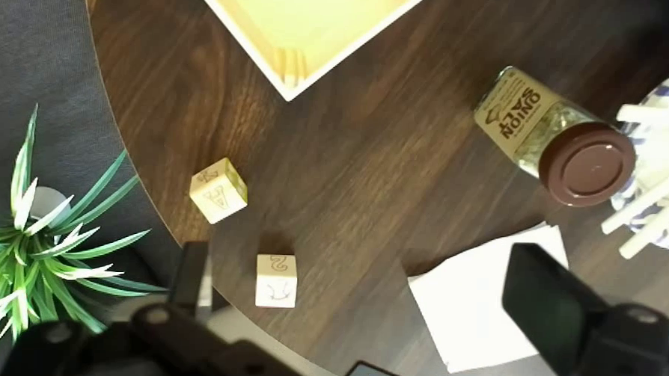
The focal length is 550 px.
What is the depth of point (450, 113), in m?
0.383
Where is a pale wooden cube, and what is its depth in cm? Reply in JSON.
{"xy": [276, 280], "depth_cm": 41.6}
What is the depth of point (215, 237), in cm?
43.5
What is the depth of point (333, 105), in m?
0.381
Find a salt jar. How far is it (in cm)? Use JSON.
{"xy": [548, 133], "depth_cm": 30.0}
